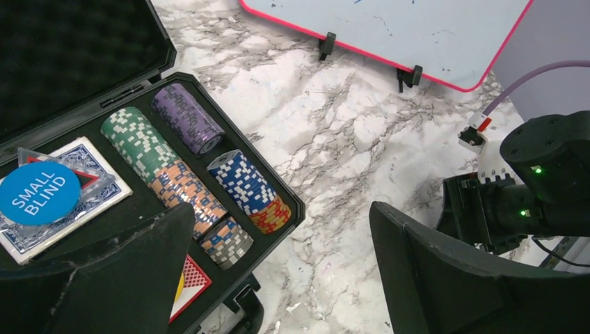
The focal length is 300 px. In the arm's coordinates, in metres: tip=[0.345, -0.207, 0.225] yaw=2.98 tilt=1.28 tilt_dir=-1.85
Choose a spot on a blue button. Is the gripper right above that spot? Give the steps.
Blue button: pixel (40, 188)
Going straight down, the gripper lands at: (232, 246)
Offset right in the image ~ -0.149 m
Offset up in the image ~ 0.034 m
Image right, in the arm's axes = (cos(yaw), sin(yaw)) = (cos(2.98), sin(2.98)) = (-0.987, 0.161)
Image up, in the arm's axes = (-sin(yaw), cos(yaw)) = (-0.161, -0.987)
Move = offset right * image right + offset up * image up = -0.149 * (-0.987, 0.161) + 0.034 * (-0.161, -0.987) = (0.142, -0.058) m
Target = tip + move = (0.345, -0.207) + (0.142, -0.058) = (0.487, -0.265) m
Length of the move = sqrt(0.142**2 + (-0.058)**2) = 0.153 m
Lined up (within 0.02 m)? 0.153 >= 0.02, so no
